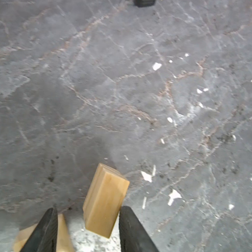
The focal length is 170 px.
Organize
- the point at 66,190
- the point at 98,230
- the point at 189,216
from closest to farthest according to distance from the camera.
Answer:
1. the point at 98,230
2. the point at 66,190
3. the point at 189,216

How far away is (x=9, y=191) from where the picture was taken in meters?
0.10

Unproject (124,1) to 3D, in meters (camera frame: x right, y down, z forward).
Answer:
(-0.002, -0.086, 0.129)

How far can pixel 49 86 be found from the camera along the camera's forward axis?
0.11m

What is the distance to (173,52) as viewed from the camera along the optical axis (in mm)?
140

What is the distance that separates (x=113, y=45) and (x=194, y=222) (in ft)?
0.44

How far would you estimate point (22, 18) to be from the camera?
105 millimetres

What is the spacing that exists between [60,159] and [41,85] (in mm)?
48

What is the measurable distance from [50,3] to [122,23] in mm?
53

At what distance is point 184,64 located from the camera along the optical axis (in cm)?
14.3

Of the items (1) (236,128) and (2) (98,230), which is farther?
(1) (236,128)

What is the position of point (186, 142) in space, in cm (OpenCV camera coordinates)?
(4.2, 1.1, 14.1)

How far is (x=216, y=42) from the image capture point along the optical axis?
0.15 meters

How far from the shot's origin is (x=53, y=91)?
4.38 inches

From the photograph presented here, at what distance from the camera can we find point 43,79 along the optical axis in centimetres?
10.9

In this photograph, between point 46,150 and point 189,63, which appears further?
point 189,63

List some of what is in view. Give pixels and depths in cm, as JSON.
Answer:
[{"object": "pale wooden letter block", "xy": [105, 202], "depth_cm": 9.2}]

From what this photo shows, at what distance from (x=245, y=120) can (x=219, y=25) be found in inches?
2.83
